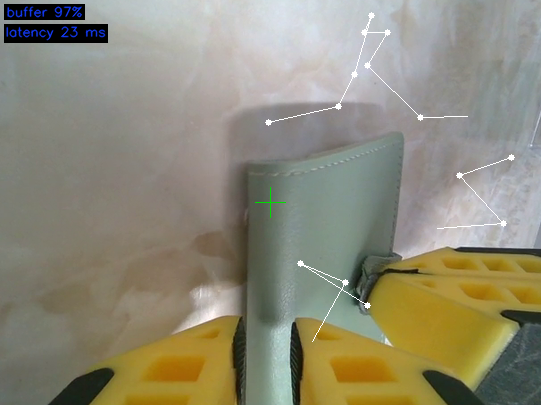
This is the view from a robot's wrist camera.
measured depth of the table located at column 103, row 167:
0.072 metres.
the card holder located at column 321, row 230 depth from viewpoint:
0.104 metres.
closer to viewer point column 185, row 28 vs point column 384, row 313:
Point column 185, row 28.
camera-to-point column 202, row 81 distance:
0.083 metres.
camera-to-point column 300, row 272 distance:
0.102 metres.
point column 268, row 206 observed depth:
0.091 metres.
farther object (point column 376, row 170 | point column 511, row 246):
Point column 511, row 246.
